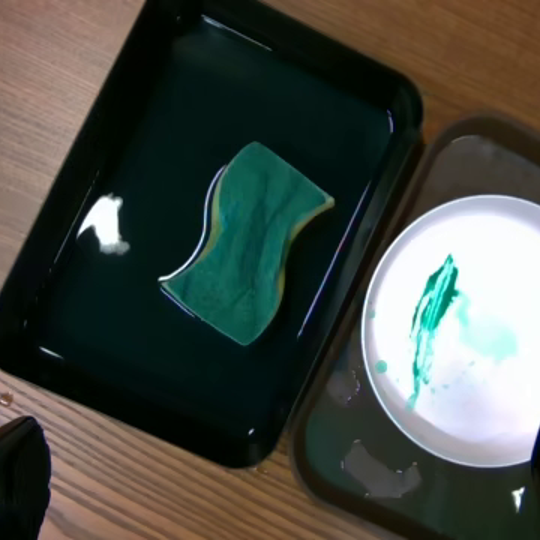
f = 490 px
Q: Suppose the plate at pixel (489, 320) gets flicked horizontally so it crosses the whole picture before leaving. Does it go left or right?
A: left
Q: Suppose the plate at pixel (489, 320) gets flicked horizontally so it crosses the whole picture before leaving. Does it go right or left?
A: left
